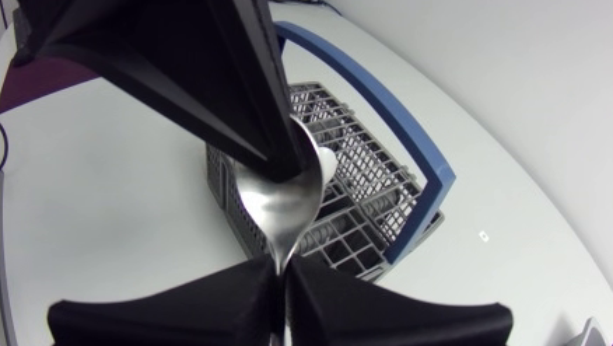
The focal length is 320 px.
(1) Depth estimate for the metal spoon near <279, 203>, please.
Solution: ~0.10 meters
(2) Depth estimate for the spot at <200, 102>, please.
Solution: ~0.07 meters
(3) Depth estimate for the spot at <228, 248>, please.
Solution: ~0.34 meters
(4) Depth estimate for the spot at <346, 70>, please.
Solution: ~0.21 meters
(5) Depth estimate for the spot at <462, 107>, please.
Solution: ~0.68 meters
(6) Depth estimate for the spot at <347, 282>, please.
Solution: ~0.07 meters
